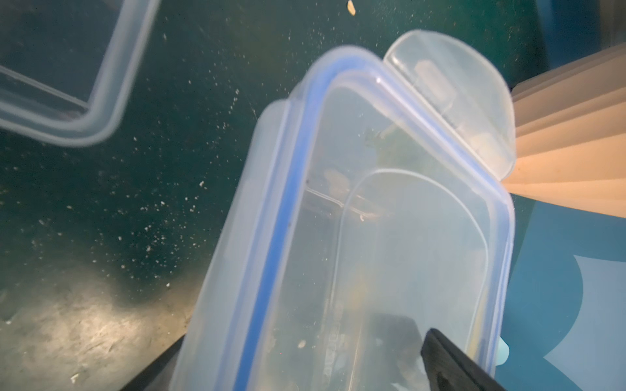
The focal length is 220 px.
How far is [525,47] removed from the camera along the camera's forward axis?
275 mm

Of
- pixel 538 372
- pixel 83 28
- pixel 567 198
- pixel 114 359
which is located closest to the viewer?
pixel 83 28

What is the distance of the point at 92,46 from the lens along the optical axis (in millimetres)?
81

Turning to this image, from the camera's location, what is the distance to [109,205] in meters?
0.093

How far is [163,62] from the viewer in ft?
0.308

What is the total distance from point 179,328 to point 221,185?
0.247ft

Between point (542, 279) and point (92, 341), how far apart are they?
69.7 cm

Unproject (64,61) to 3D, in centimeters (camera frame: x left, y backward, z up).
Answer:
(8.8, -7.8, 5.0)

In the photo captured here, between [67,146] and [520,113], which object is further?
[520,113]

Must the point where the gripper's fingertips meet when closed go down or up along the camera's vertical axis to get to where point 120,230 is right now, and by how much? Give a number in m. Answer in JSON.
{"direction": "up", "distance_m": 0.042}

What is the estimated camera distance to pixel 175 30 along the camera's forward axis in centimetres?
9.4

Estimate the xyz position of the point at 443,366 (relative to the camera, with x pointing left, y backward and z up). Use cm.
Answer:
(-4.8, -7.7, -5.2)

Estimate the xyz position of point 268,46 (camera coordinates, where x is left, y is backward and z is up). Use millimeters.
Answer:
(22, -115, 80)

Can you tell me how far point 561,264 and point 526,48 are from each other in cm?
42.2

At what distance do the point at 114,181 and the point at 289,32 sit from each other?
110 mm

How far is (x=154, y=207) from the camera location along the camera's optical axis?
0.102 metres

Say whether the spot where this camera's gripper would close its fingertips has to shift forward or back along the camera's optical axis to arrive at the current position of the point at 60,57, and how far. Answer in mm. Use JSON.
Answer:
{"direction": "back", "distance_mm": 17}

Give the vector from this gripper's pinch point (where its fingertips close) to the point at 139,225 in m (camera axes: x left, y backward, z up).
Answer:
(0.078, -0.005, 0.044)

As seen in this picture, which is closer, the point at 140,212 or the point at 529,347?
the point at 140,212

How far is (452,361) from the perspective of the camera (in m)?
0.074

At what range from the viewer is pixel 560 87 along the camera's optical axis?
9.71 inches

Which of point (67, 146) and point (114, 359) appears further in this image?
point (114, 359)

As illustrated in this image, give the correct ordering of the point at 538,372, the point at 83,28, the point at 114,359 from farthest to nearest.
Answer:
the point at 538,372 → the point at 114,359 → the point at 83,28

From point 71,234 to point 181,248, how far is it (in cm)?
4.0

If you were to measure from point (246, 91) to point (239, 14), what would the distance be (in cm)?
3.2

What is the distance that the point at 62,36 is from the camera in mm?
77

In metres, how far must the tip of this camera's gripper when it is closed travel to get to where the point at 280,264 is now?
0.039
